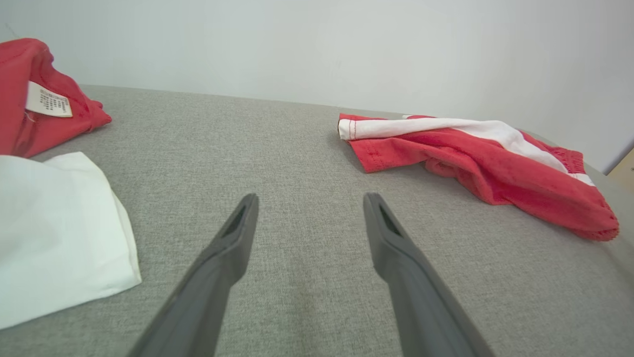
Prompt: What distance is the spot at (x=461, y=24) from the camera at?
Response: 58 cm

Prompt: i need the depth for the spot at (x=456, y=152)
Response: 25 cm

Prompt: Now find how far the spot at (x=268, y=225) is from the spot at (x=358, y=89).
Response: 49 cm

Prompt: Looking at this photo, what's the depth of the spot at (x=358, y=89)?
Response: 60 cm

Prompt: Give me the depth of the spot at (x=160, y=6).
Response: 43 cm

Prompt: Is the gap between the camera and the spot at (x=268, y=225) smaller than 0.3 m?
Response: Yep

